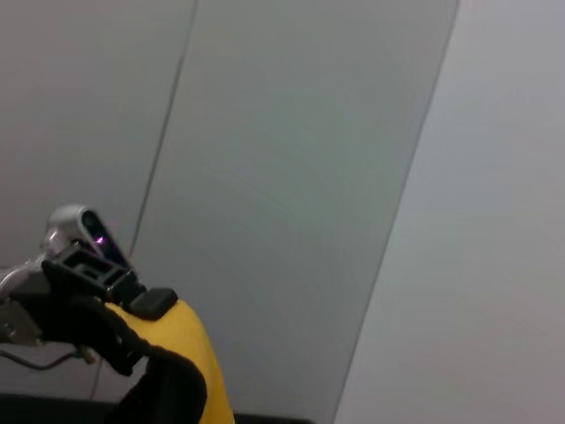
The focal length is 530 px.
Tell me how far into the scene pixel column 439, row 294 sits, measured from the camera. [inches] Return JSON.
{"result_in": 29.8}
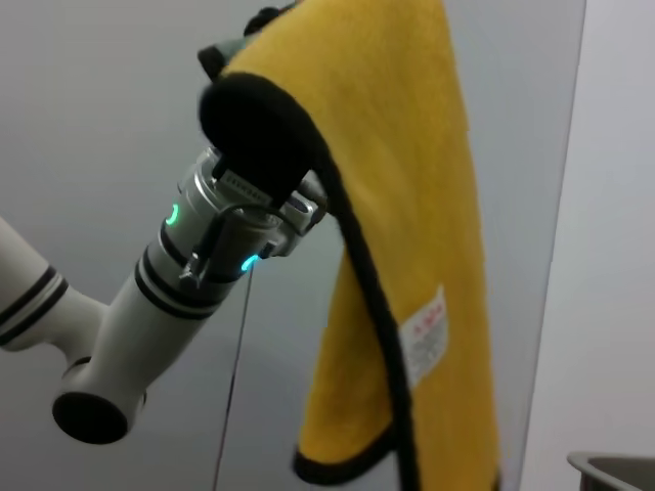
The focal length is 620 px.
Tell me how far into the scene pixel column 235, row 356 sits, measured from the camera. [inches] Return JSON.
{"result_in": 27.5}
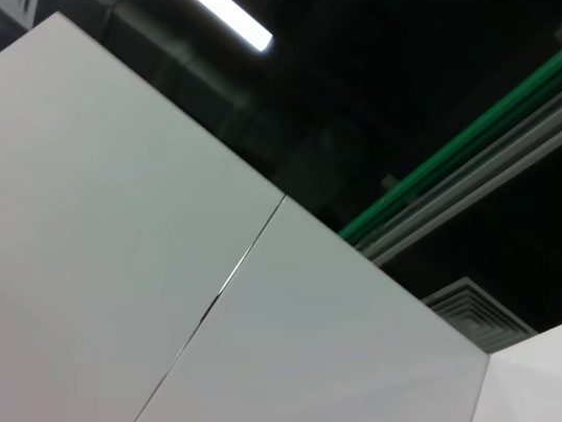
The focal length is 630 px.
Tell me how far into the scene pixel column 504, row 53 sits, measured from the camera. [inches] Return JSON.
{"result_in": 90.6}
